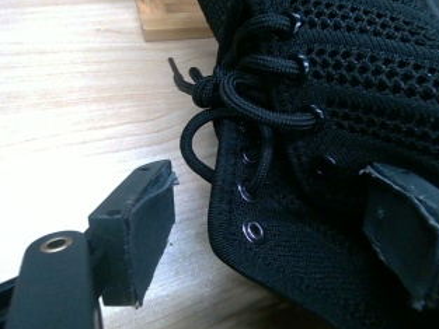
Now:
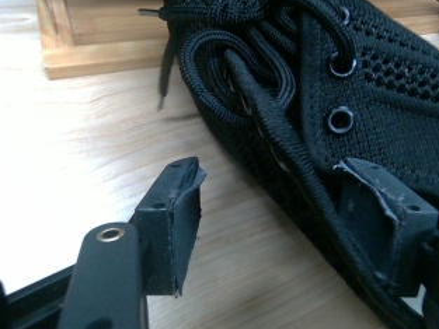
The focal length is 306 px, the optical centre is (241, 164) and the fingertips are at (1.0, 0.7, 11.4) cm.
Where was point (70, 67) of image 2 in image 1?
[164, 31]
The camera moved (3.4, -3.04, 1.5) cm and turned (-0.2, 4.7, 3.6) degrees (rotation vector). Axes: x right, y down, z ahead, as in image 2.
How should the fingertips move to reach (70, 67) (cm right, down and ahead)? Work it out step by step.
Same point in image 1: (164, 31)
Lens distortion: small
Without the rotation = (164, 31) rotated by (0.2, -4.7, -3.6) degrees = (128, 32)
Shift in x = 128 - 70 = 58 px
Pixels from centre = 128 - 241 = -113 px
Depth = (focal length * move right - pixels from centre * move ahead) / shift = (306 * 3.4 - (-113) * 1.5) / 58 = (1040.4 - (-169.5)) / 58 = 1209.9 / 58 = 20.9 cm
Right of the camera = (x - centre x) * depth / focal length = (70 - 241) * 20.9 / 306 = -11.7 cm
Down from the camera = (y - centre y) * depth / focal length = (67 - 164) * 20.9 / 306 = -6.6 cm
Offset = (right, down, depth) - fingertips = (-11.7, -6.6, 20.9) - (1.0, 0.7, 11.4) = (-12.7, -7.3, 9.5) cm
Would the fingertips close on that exact spot? no
